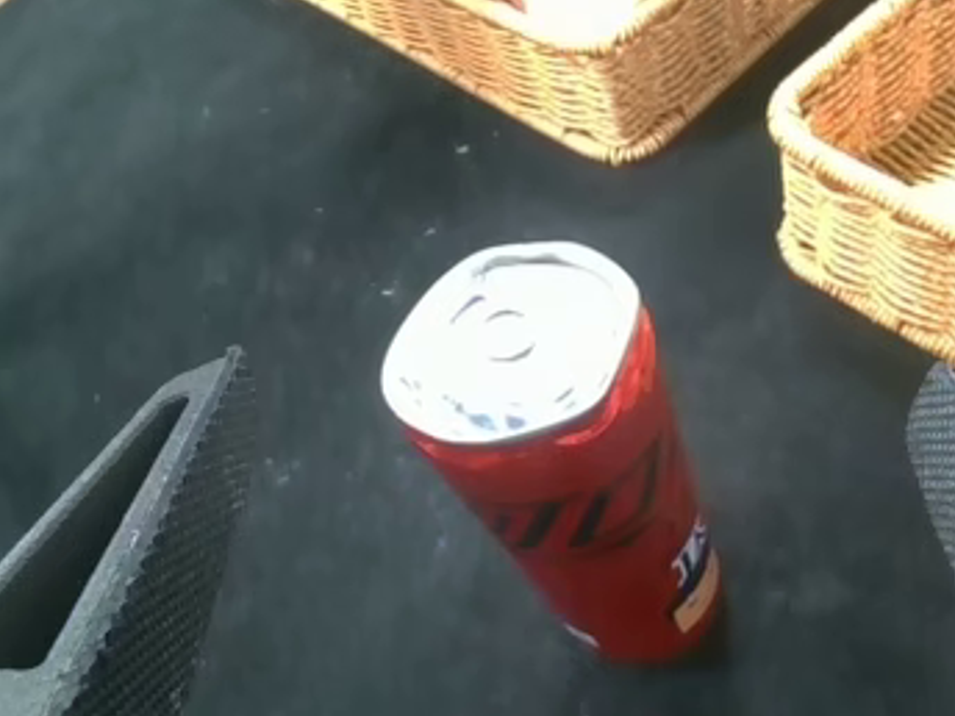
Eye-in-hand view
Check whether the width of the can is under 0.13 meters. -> Yes.
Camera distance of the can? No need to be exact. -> Roughly 0.19 meters.
